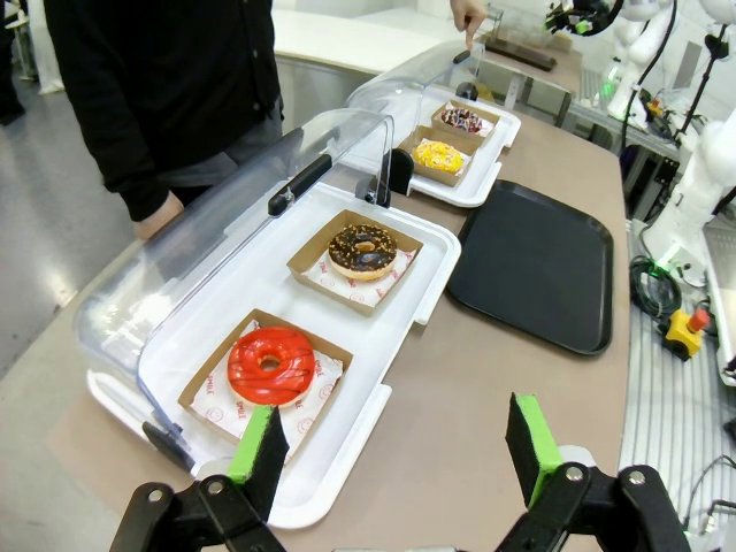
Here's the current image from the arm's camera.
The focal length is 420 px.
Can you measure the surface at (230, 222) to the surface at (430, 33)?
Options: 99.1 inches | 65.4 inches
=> 65.4 inches
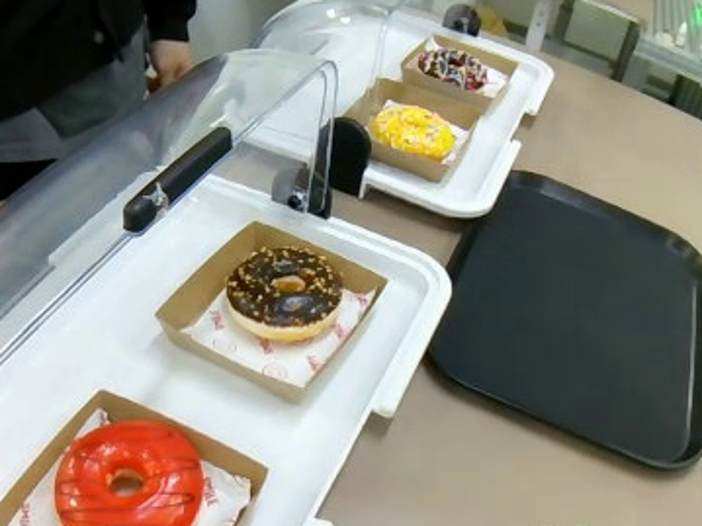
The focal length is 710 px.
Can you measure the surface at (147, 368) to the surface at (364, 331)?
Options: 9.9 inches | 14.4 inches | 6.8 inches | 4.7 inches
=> 6.8 inches
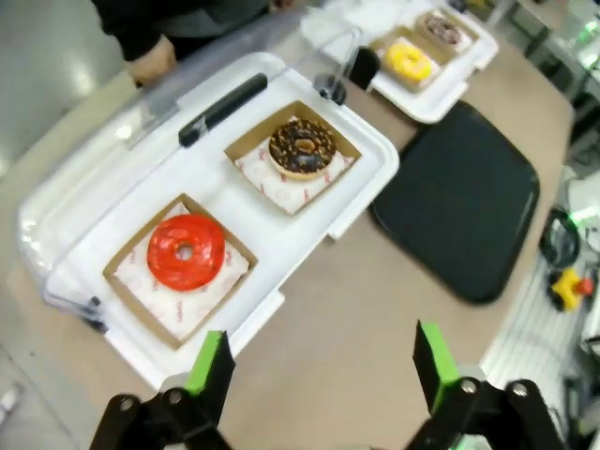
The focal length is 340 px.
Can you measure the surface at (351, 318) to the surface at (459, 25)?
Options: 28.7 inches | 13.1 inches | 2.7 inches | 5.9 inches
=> 28.7 inches
